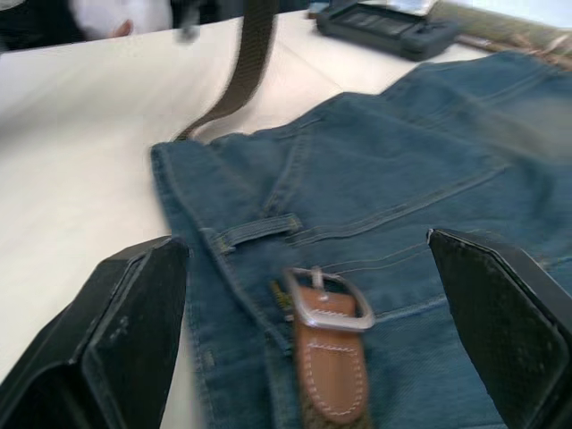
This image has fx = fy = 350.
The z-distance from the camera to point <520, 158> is 27.4 centimeters.
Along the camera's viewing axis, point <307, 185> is 24.6 centimeters out.
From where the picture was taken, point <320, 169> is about 26.2 centimeters away.
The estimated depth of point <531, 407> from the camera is 6.1 centimeters.
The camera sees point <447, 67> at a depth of 39.2 centimeters.
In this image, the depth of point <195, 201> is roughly 21.8 centimeters.
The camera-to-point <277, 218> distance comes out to 20.8 centimeters.
